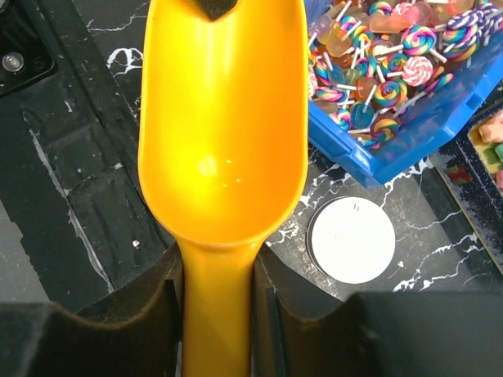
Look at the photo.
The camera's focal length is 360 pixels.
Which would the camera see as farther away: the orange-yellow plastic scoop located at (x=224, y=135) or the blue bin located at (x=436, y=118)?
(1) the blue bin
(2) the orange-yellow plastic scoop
1
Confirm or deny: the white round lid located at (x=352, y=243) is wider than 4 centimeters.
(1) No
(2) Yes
2
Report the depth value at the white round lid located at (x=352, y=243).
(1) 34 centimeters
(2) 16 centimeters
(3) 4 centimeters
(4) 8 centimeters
1
